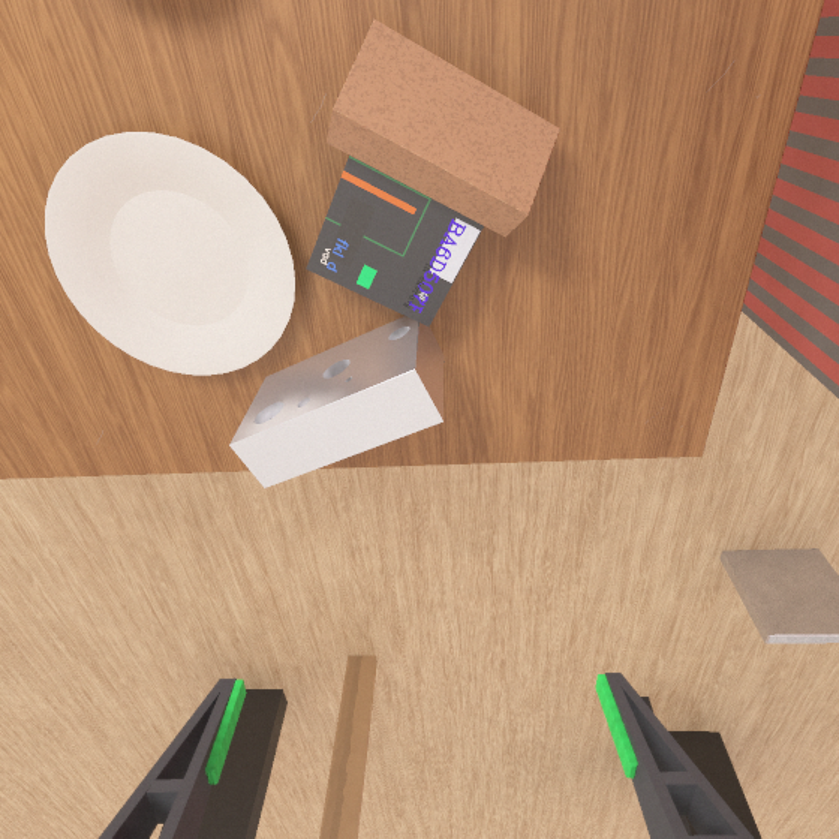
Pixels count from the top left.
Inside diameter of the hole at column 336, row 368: 0.029 m
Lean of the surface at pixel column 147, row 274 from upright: 90 deg
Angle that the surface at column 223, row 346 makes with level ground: 21 deg
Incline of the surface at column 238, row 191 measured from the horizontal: 20 deg
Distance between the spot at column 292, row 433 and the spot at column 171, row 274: 0.196 m
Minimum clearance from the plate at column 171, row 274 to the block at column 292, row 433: 0.026 m
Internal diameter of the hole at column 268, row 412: 0.031 m
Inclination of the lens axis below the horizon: 56 deg
